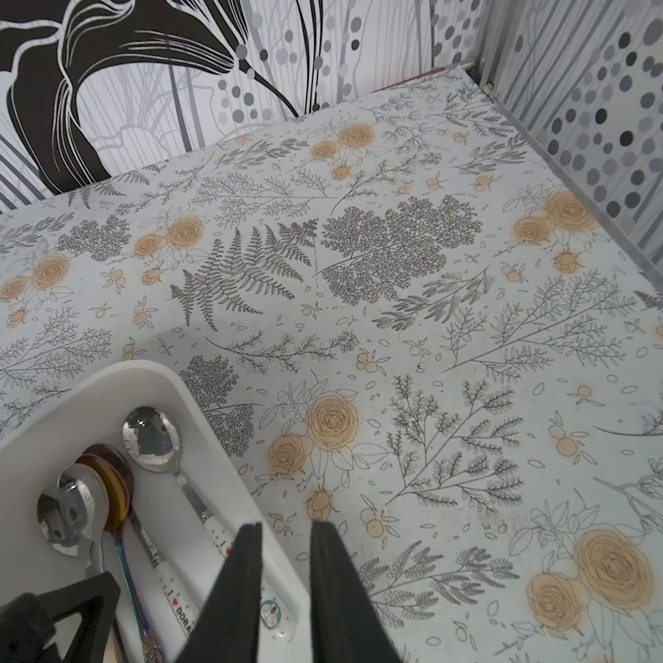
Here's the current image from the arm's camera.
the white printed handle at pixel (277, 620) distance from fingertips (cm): 16.7
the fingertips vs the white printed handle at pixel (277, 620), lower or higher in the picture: higher
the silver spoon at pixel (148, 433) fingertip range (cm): 20.5
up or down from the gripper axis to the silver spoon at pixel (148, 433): down
